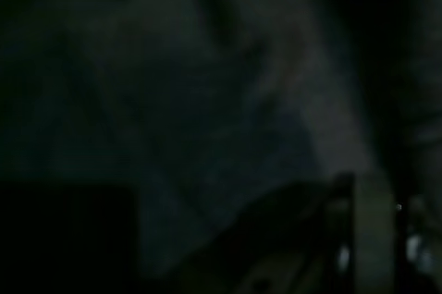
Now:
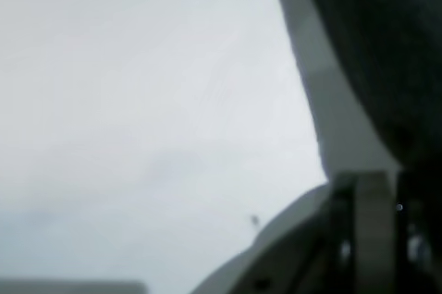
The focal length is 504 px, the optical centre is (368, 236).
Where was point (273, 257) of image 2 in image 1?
on the gripper
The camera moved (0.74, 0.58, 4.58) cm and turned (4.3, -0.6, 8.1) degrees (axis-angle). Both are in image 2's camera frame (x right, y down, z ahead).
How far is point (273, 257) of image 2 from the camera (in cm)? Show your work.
Match in image 1: it moves with the camera, so can't triangulate
Depth by eye ~ 9.1 cm
